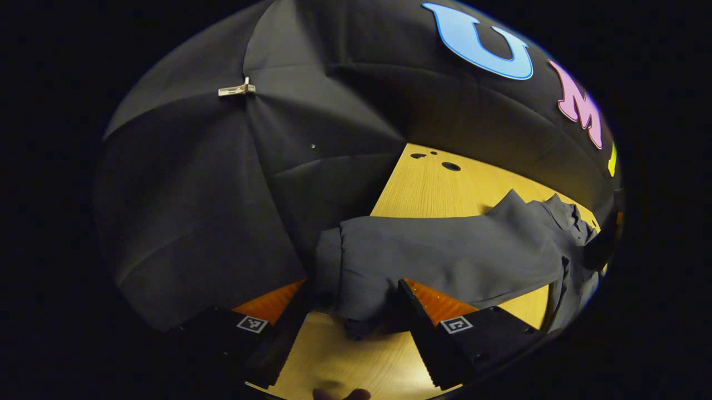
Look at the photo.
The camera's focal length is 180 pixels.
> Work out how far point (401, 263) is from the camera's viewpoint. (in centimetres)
16.2 centimeters
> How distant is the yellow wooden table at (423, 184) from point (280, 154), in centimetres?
36.4 centimeters
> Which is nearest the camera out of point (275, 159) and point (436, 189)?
Point (436, 189)
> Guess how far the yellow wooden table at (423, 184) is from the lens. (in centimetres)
33.0 centimeters
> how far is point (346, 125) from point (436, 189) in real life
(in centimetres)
31.6 centimeters
